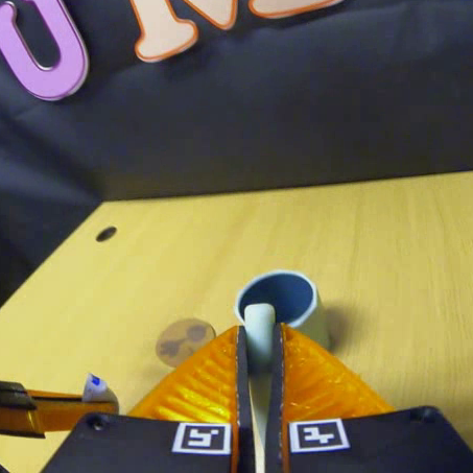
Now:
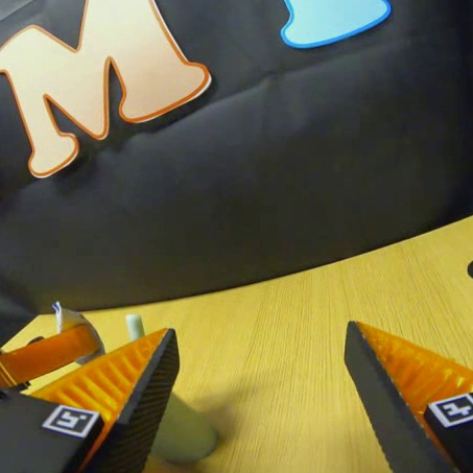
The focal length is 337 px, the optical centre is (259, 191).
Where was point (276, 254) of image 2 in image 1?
[378, 161]
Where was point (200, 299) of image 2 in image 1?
[293, 192]
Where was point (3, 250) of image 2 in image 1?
[82, 135]
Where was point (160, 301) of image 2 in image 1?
[249, 190]
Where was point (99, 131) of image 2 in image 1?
[224, 20]
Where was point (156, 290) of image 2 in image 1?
[247, 180]
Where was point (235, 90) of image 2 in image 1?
[372, 5]
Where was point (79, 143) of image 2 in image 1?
[199, 31]
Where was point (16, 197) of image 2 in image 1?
[110, 81]
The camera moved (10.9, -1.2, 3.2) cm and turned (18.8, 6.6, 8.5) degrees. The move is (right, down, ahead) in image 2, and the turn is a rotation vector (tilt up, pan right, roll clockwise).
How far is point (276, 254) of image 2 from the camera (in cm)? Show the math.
Same point in image 1: (378, 161)
Lens distortion: too large to triangulate
Depth: about 50.0 cm
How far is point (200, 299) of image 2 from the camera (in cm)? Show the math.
Same point in image 1: (293, 192)
Lens distortion: too large to triangulate
Depth: about 52.8 cm
